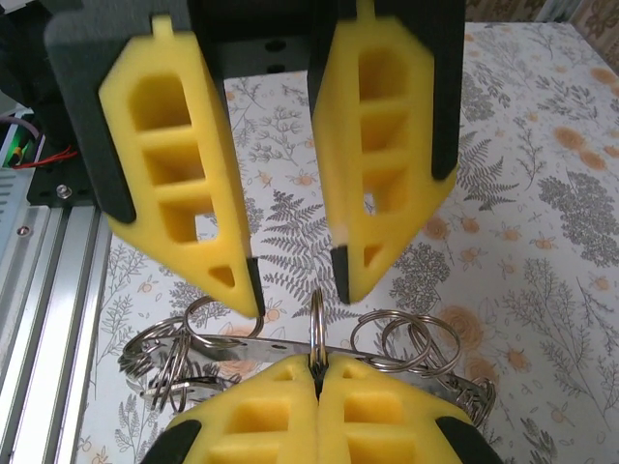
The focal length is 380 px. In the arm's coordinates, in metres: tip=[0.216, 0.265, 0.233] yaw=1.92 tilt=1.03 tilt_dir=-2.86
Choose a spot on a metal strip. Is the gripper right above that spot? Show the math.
Metal strip: pixel (42, 418)
Spot straight below the gripper: (283, 444)
Offset right in the image ≈ -0.178 m
Offset up in the image ≈ 0.018 m
Image right, in the arm's axes = (cos(yaw), sin(yaw)) = (cos(1.92), sin(1.92)) = (-0.342, 0.940)
Image up, in the arm's axes = (-sin(yaw), cos(yaw)) = (-0.940, -0.342)
Move = offset right * image right + offset up * image up = -0.178 * (-0.342, 0.940) + 0.018 * (-0.940, -0.342) = (0.044, -0.173) m
New position = tip + move = (0.216, 0.265) + (0.044, -0.173) = (0.260, 0.092) m
Distance to move = sqrt(0.044^2 + (-0.173)^2) = 0.179 m
Lined up (within 0.02 m)? 0.179 >= 0.02, so no
